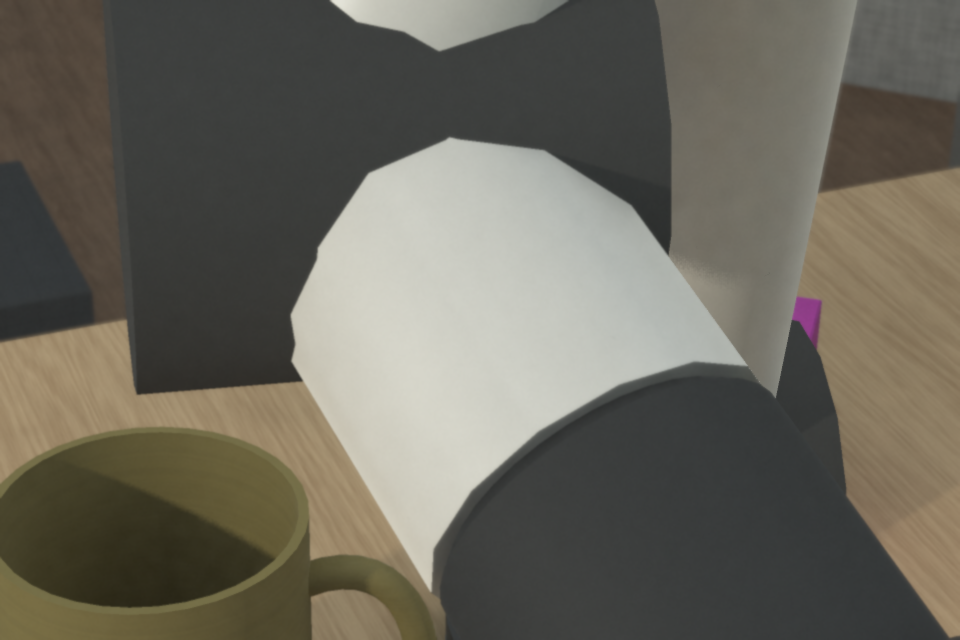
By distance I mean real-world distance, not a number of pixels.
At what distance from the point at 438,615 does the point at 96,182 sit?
2.351 meters

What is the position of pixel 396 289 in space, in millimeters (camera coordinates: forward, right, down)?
(328, -11, -4)

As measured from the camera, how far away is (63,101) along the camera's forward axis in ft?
10.867

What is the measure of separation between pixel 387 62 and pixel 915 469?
1.969ft

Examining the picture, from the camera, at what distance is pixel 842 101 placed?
132.16 inches

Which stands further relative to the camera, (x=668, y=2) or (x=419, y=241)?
(x=668, y=2)

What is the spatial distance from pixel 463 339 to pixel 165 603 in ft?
1.443

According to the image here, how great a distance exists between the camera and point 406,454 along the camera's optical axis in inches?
12.79

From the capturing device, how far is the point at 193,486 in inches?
28.30

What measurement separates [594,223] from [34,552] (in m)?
0.411

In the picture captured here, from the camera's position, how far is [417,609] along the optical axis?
68.7cm

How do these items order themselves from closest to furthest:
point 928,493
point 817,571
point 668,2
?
point 817,571 → point 668,2 → point 928,493

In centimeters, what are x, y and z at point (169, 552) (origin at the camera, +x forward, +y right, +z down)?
(73.2, -9.4, 7.1)

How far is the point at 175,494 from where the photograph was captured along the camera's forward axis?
72.1cm

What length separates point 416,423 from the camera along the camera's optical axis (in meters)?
0.323

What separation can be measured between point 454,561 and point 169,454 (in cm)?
40.5

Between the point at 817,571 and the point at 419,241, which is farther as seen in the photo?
the point at 419,241

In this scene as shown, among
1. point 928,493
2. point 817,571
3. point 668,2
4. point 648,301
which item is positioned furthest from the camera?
point 928,493

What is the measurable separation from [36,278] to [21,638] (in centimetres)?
158.1

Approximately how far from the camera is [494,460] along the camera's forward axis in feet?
1.030

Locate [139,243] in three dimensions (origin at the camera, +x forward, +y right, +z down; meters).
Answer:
(0.332, -0.047, -0.011)

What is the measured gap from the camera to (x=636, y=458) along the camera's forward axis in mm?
307
